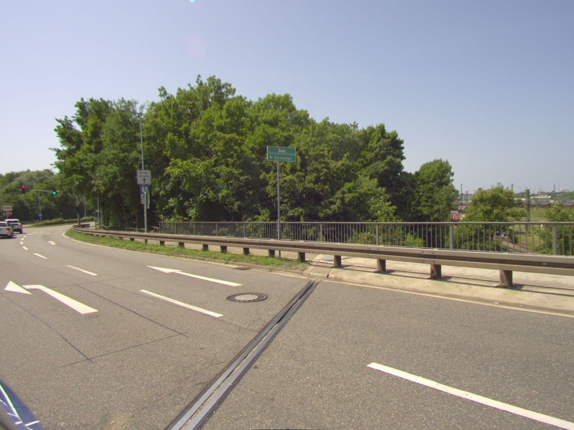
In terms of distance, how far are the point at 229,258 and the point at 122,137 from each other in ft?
66.5

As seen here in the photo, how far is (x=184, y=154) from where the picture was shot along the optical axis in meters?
25.0

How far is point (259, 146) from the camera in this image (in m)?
23.8

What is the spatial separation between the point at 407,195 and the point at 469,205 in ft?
40.3

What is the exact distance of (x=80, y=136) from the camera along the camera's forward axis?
1475 inches

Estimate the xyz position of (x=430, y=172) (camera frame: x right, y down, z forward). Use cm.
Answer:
(2639, -766, 6589)

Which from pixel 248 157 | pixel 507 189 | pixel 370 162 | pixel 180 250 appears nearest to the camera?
pixel 180 250

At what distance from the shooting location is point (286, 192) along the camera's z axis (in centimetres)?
1937

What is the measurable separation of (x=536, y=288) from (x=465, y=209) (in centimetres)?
3980

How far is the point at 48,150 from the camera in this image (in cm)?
3584

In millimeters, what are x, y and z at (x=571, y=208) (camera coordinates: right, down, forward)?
(16384, -377, 20613)

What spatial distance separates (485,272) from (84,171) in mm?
34255

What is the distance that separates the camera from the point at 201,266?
11.4 meters

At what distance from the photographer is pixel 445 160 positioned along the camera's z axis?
6682 cm

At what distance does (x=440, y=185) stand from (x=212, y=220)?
5774 cm

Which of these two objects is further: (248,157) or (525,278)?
(248,157)

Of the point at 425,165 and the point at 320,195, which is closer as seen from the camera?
the point at 320,195

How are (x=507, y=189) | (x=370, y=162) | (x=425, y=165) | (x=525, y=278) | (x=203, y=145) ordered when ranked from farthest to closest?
(x=425, y=165), (x=370, y=162), (x=507, y=189), (x=203, y=145), (x=525, y=278)

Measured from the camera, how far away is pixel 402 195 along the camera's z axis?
4957 centimetres

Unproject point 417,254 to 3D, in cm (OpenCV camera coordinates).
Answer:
(279, 83, 766)

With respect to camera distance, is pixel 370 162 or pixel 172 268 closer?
pixel 172 268

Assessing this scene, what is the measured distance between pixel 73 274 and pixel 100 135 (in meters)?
27.1

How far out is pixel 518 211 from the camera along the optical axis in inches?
1354
